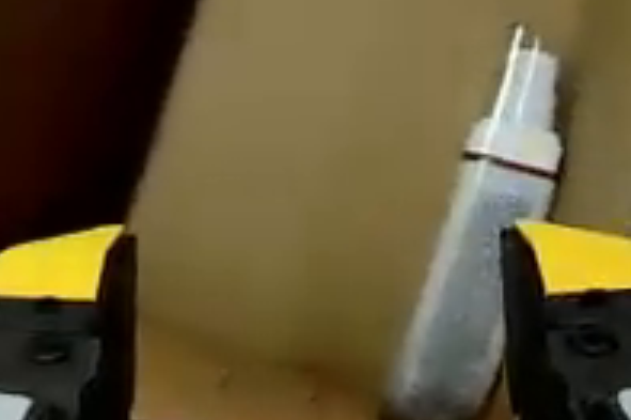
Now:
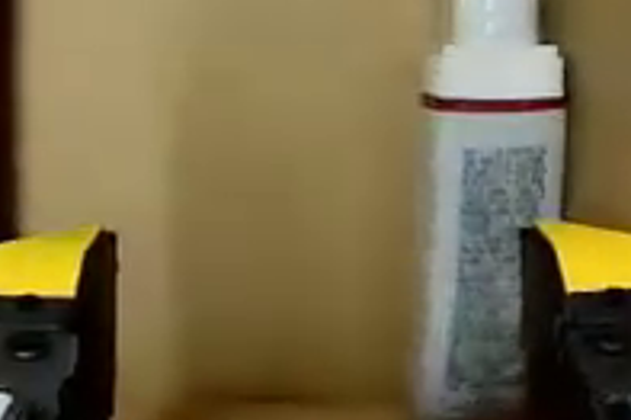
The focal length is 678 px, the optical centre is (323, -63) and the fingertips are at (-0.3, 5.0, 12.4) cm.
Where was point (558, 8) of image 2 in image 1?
[569, 111]
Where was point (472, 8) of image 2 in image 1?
[510, 99]
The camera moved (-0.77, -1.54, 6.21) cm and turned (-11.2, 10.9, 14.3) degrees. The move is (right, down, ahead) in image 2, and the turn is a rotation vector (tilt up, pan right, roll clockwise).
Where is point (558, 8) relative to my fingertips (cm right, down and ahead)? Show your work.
Match in image 1: (569, 111)
Lens distortion: too large to triangulate
Estimated depth ≈ 14.1 cm
Right of the camera ≈ 5.1 cm
Down from the camera ≈ 1.5 cm
Offset = (right, down, depth) - fingertips = (5.1, 1.5, 14.1) - (-0.3, 5.0, 12.4) = (5.4, -3.5, 1.7) cm
Between the fingers? no
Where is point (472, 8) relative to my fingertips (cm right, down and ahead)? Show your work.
Match in image 1: (510, 99)
Lens distortion: too large to triangulate
Estimated depth ≈ 13.4 cm
Right of the camera = (x - centre x) · depth / focal length = (472 - 323) · 13.4 / 678 = 2.9 cm
Down from the camera = (y - centre y) · depth / focal length = (8 - (-63)) · 13.4 / 678 = 1.4 cm
Offset = (right, down, depth) - fingertips = (2.9, 1.4, 13.4) - (-0.3, 5.0, 12.4) = (3.2, -3.6, 1.0) cm
Between the fingers? no
